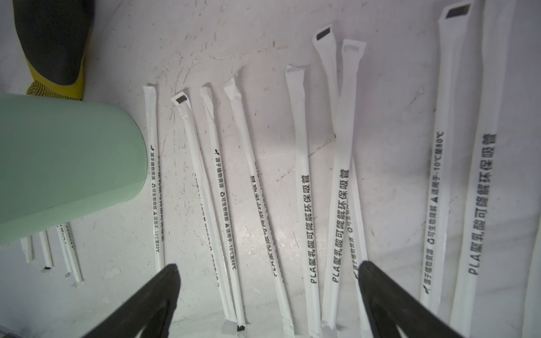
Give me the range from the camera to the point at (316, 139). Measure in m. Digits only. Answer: 0.151
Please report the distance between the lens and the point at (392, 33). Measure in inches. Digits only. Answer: 5.0
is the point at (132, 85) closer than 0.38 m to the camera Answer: yes
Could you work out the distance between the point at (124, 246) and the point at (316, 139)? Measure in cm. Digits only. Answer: 25.8
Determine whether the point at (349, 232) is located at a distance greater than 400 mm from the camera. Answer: no
